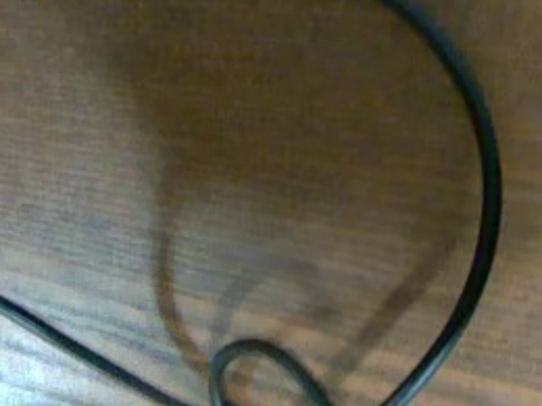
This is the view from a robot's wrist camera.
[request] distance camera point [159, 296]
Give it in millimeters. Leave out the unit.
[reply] 166
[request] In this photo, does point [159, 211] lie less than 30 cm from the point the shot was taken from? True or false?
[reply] true
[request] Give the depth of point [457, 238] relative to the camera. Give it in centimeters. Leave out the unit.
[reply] 13.2
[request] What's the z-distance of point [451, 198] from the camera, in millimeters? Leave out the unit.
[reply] 132
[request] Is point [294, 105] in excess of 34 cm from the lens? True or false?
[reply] false
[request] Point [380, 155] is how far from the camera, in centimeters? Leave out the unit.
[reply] 13.8
